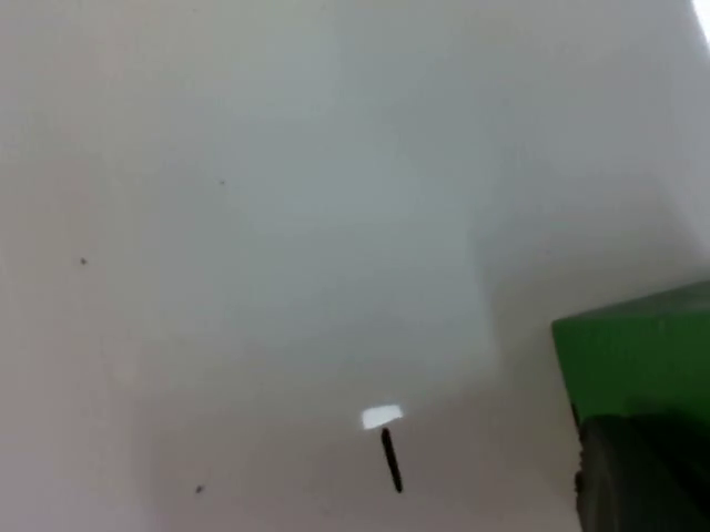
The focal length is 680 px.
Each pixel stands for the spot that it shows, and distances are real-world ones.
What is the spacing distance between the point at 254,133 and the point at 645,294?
0.311 feet

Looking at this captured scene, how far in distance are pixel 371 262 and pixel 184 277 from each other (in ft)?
0.122

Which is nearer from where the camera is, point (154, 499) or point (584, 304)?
point (154, 499)

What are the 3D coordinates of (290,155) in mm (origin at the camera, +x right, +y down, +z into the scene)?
(-14, -25, 138)

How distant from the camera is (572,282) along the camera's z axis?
153 mm

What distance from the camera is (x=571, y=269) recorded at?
0.153 metres

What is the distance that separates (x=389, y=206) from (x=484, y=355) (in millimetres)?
37

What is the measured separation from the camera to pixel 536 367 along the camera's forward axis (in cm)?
14.7

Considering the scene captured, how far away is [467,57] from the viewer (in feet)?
0.500

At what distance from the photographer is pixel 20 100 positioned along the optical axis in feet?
0.407

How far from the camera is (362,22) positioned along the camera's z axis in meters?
0.146

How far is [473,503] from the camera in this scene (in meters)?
0.140

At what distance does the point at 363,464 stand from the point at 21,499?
2.39 inches

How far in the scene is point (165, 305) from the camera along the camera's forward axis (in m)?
0.127

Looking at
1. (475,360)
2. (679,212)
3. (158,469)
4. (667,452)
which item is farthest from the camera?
(679,212)

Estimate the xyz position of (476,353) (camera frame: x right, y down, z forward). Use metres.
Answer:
(0.025, 0.016, 0.144)

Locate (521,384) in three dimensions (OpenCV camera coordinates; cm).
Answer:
(3.5, 2.3, 14.6)

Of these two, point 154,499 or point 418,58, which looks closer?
point 154,499

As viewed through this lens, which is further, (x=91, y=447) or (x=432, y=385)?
(x=432, y=385)

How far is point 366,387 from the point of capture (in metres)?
0.136

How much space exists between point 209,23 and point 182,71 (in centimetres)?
1.2

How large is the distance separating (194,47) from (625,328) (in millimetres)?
96

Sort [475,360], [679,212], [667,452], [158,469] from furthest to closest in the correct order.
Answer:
[679,212]
[475,360]
[158,469]
[667,452]
